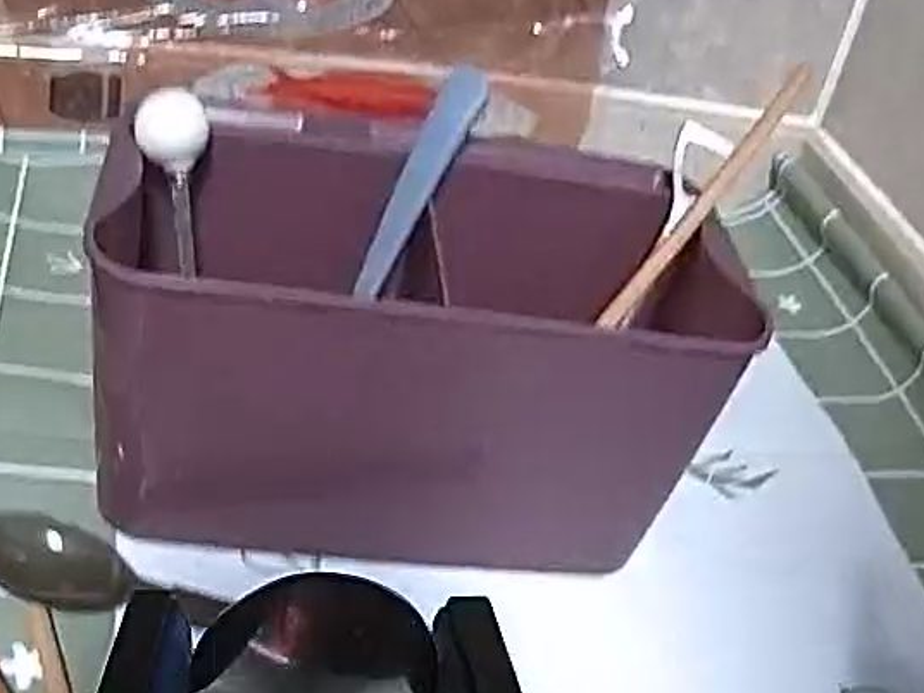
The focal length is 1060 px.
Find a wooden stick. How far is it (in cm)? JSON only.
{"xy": [630, 295], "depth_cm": 32.6}
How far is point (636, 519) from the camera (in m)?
0.325
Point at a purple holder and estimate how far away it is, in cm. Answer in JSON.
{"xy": [449, 419], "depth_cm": 29.1}
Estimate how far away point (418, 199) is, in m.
0.318
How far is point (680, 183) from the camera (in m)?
0.334
